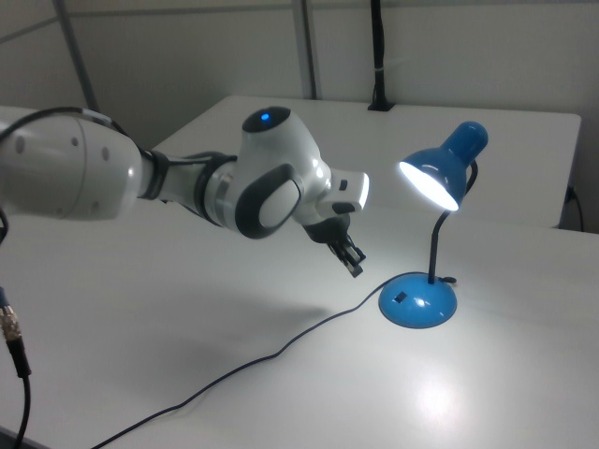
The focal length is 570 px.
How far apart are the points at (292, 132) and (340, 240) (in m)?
0.214
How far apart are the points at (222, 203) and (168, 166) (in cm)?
9.2
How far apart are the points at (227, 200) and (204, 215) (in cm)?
8.0
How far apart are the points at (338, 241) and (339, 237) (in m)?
0.009
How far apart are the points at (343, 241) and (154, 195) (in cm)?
30.1
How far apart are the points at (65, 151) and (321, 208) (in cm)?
37.9
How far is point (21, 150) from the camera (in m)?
0.528
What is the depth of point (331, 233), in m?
0.875
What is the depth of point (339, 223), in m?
0.873
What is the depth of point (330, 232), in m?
0.873
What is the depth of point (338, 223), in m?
0.872
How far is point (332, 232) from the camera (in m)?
0.875
